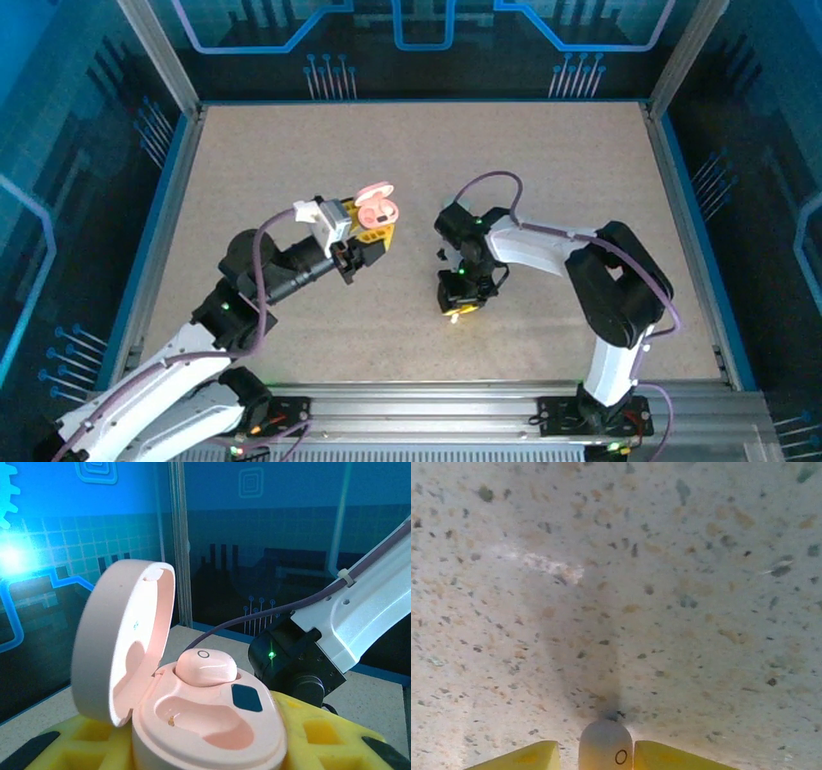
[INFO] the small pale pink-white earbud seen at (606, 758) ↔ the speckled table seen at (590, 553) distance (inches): 2.1
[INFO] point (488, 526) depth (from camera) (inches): 3.0
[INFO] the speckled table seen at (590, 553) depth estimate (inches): 2.9
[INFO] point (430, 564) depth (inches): 3.4
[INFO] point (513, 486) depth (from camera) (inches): 2.8
